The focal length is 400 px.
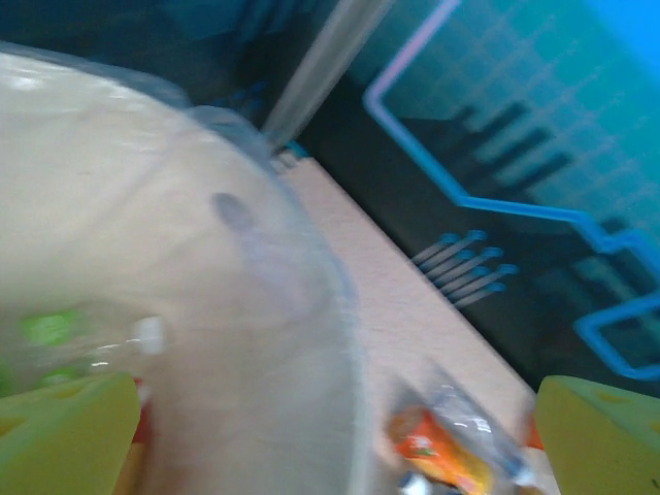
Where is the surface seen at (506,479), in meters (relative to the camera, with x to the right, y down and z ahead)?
(0.252, 0.330, 0.566)

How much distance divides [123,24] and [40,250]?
0.155m

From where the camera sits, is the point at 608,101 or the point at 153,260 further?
the point at 608,101

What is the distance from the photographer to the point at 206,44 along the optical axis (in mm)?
346

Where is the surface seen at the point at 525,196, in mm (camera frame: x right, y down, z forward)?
(269, -69, 550)

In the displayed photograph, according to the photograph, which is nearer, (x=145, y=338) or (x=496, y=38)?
(x=145, y=338)

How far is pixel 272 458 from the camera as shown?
0.217m

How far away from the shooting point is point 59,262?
0.889 feet

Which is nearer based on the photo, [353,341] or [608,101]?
[353,341]

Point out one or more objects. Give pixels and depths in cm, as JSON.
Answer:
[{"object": "small white cap", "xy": [150, 335], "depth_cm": 34.2}, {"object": "blurred orange-labelled bottle", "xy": [437, 449], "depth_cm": 48.0}]

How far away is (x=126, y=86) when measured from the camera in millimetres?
188

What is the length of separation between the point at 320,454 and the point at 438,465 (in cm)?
36.6

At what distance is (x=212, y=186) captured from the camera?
0.212 m

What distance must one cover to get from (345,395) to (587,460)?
0.120m

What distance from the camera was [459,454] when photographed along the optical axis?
0.493 meters

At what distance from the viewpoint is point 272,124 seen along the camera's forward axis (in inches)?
25.68

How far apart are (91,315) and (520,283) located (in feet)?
1.898

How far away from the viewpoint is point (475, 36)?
1.559ft
